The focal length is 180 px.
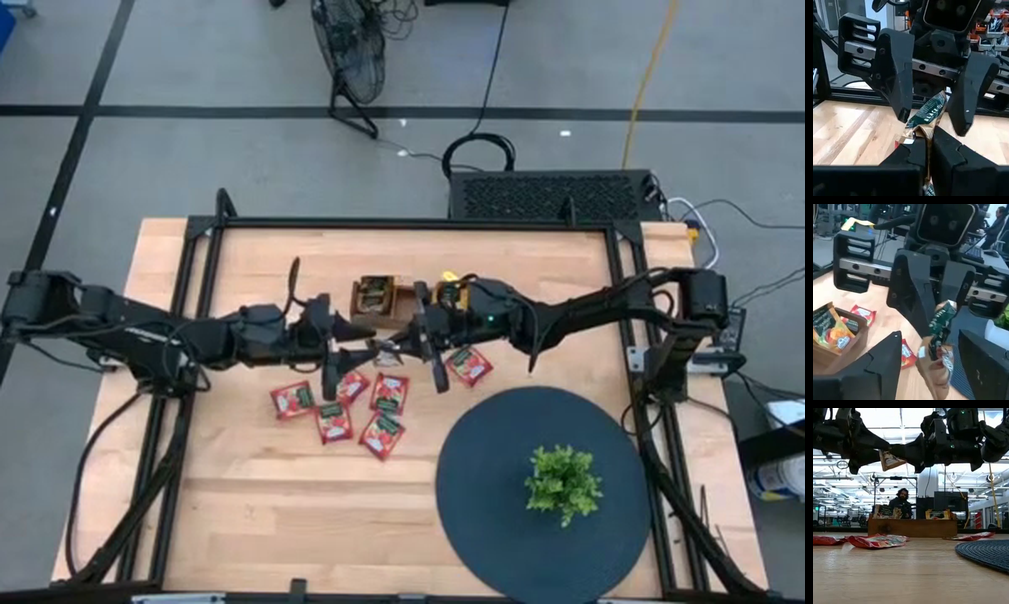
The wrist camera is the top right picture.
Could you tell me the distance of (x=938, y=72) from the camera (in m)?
0.171

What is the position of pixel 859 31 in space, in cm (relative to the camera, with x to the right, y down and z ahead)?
(-4.9, -6.3, 16.5)

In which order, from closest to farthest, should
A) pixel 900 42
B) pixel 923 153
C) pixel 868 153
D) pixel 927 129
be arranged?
pixel 923 153 → pixel 927 129 → pixel 900 42 → pixel 868 153

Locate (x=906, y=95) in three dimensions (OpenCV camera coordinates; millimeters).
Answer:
(-3, -2, 111)

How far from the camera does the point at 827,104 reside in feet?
1.805

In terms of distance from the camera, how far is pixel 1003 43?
1.834m

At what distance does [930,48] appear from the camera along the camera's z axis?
168 mm

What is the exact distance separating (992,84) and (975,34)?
189.2 centimetres

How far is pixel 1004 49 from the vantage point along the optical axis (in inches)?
72.62

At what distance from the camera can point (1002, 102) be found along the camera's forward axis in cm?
19.0

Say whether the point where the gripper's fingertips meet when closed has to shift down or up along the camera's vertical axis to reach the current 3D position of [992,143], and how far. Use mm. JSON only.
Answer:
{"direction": "down", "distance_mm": 80}

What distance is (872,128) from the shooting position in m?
0.433

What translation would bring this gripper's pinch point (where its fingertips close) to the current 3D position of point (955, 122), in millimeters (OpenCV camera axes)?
(22, -2, 14)

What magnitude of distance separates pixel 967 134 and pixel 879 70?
0.320 metres

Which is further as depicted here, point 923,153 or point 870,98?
point 870,98

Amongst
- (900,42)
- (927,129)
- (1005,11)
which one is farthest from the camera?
(1005,11)

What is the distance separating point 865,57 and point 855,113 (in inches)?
14.24

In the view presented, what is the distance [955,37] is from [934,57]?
0.029 meters

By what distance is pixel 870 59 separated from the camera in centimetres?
17.0

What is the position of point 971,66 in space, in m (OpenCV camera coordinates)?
(0.049, -0.026, 0.145)

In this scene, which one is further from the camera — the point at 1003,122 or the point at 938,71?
the point at 1003,122

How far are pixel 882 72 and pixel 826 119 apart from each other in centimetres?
37.7

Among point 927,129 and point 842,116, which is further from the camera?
point 842,116

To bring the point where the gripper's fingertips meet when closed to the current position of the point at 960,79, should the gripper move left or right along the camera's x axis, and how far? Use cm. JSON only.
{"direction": "right", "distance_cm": 3.2}

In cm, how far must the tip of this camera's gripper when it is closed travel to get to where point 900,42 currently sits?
7.4

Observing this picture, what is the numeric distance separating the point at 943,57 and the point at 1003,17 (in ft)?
6.388

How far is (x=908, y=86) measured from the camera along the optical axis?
0.117 m
